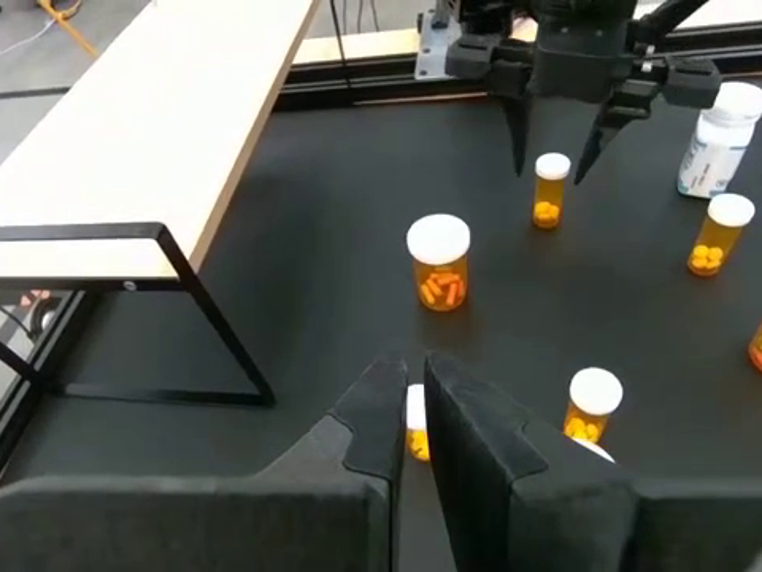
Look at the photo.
If the small bottle at (550, 188) were pushed a little toward the right edge of the frame, would it get farther from the centre?
(a) no
(b) yes
Answer:
(b) yes
Should the operator aim the camera further right or left to push the white bottle at (724, 135) out of the frame sooner?
(a) left
(b) right
Answer:
(a) left
Suppose the camera were aimed squarely at the small bottle at (550, 188). Which way, right or left, should it pan to center the white bottle at (724, 135)?
(a) left
(b) right
Answer:
(b) right
